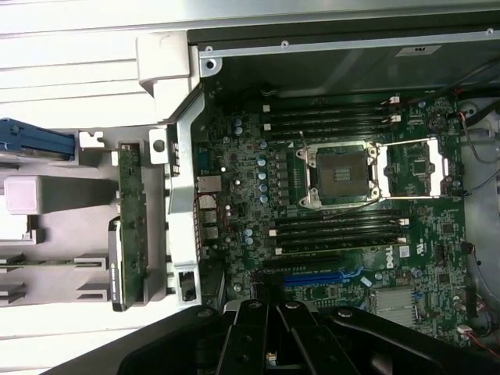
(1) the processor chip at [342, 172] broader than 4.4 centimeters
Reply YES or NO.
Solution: YES
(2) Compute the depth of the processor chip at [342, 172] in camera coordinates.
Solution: 350 millimeters
